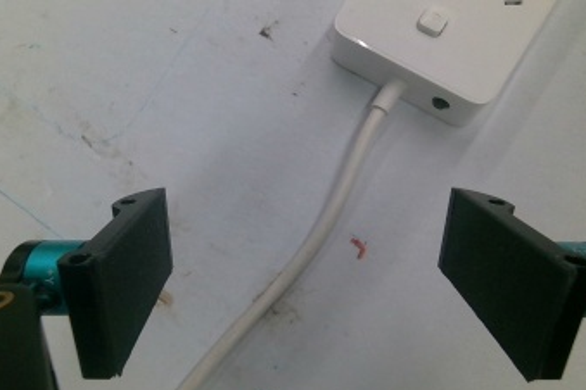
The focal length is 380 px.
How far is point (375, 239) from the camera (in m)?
0.197
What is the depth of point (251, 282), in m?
0.203
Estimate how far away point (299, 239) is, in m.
0.202
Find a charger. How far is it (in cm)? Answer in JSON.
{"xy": [446, 45], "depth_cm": 17.6}
